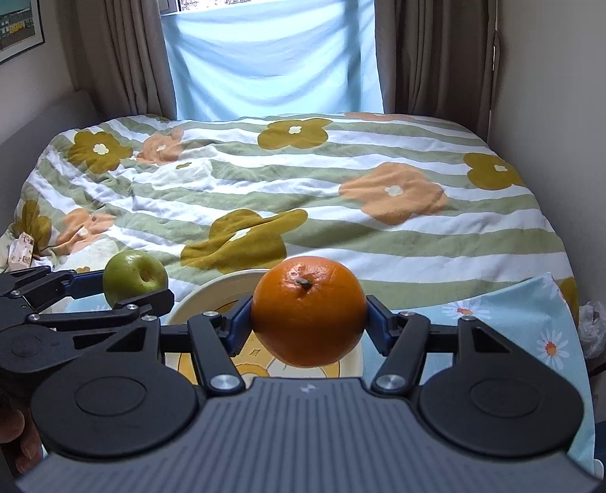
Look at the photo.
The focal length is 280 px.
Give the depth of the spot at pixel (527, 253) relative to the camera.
roughly 497 millimetres
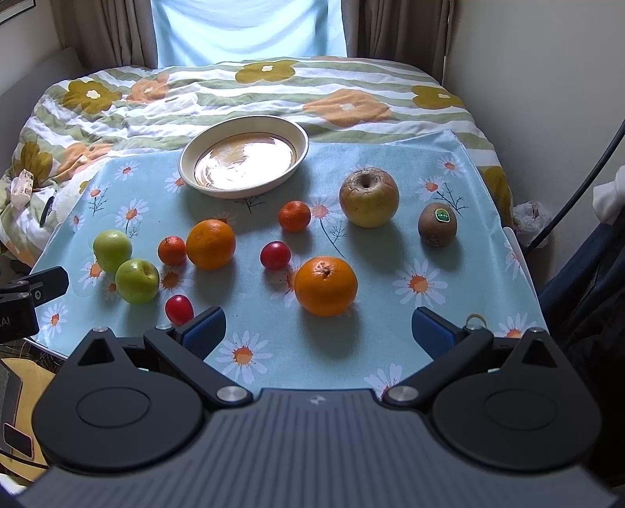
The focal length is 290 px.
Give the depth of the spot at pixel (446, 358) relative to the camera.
roughly 71 millimetres
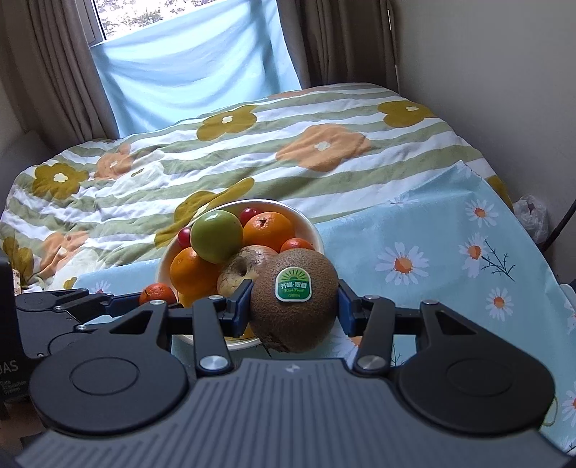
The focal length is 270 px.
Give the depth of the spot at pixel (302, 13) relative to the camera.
roughly 1059 millimetres
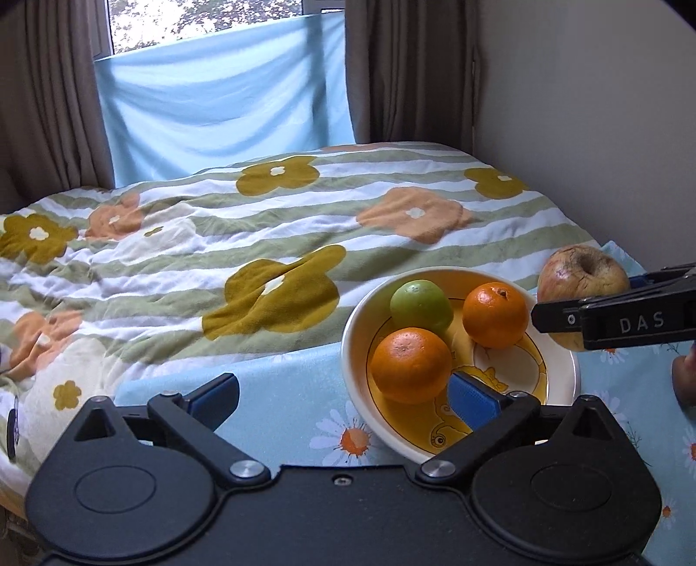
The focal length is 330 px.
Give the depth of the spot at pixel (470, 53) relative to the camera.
roughly 994 millimetres
